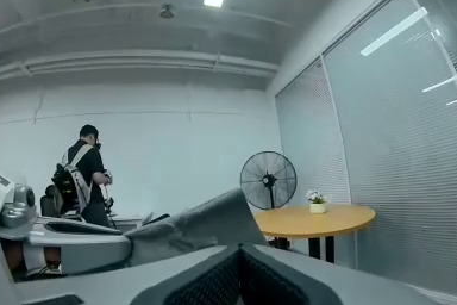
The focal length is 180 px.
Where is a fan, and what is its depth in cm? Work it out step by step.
Location: (267, 179)
Opposite edges: (240, 180), (295, 180)
Apparent size = 295 - 240 = 55 px
True size ~ 75.2 cm
Depth = focal length * true size / apparent size = 180 * 75.2 / 55 = 246.1 cm
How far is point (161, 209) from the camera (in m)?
2.324
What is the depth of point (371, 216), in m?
0.983
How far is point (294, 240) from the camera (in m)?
2.427
